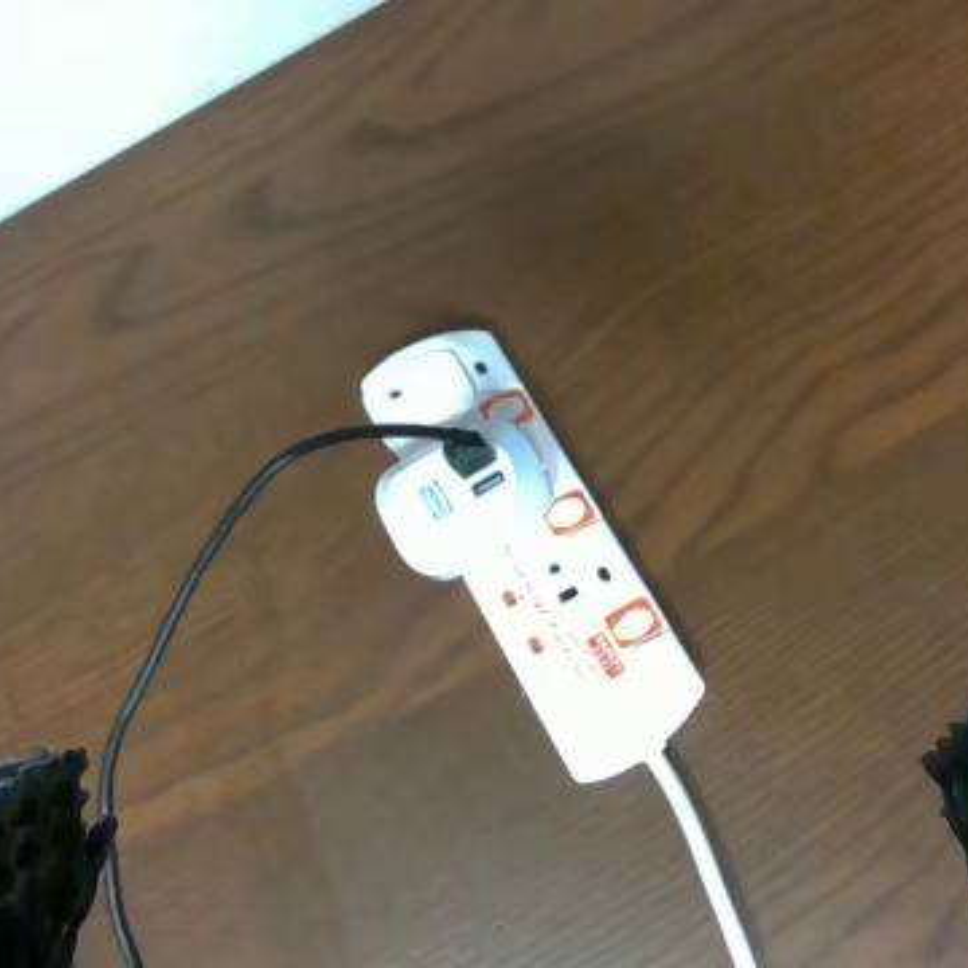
Q: How far should the hand move laterally to line up with the socket near x=557, y=598? Give it in centimeters. Format: JSON Count right as positive.
A: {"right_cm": 2.9}
Q: How far should the hand move laterally to line up with the charger near x=192, y=584? Give it in centimeters. Format: JSON Use signs: + is right.
A: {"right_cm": -14.2}
Q: How far ahead of the fingertips is the charger near x=192, y=584, measured along the gripper's pointing direction? Give it in centimeters. Format: JSON
A: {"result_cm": 28.6}
Q: How far forward, along the gripper's axis, is the socket near x=557, y=598 from the tips of the jaws? Give it in centimeters. Format: JSON
A: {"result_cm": 24.1}
